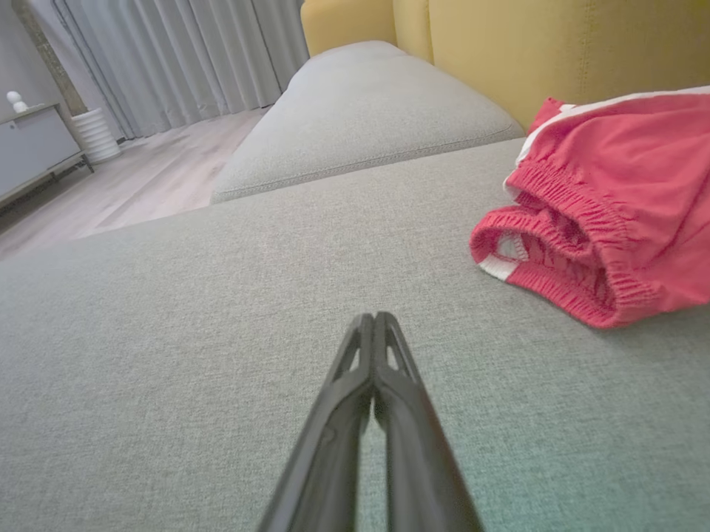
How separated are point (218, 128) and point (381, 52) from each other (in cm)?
193.3

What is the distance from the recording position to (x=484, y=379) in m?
0.161

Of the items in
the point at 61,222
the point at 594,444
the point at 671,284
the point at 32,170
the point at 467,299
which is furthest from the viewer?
the point at 32,170

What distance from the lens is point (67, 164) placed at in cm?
258.0

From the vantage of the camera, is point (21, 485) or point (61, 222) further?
point (61, 222)

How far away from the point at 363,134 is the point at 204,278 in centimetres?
43.3

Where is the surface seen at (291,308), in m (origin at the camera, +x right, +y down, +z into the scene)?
(-0.039, 0.026, 0.225)

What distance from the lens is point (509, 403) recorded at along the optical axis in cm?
15.0

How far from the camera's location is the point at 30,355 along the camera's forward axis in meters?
0.247

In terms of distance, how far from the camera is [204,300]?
0.822 ft

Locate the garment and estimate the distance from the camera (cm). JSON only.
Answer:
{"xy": [665, 199], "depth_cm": 15.9}

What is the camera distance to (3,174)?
6.807 ft

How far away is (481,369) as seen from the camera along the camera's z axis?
0.165 m

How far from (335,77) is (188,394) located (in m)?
1.227

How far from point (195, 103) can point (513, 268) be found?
13.168 feet

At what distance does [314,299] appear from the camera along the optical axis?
0.227m

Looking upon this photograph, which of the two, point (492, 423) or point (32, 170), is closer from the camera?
point (492, 423)

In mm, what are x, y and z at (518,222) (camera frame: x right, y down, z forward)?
(87, -23, 192)
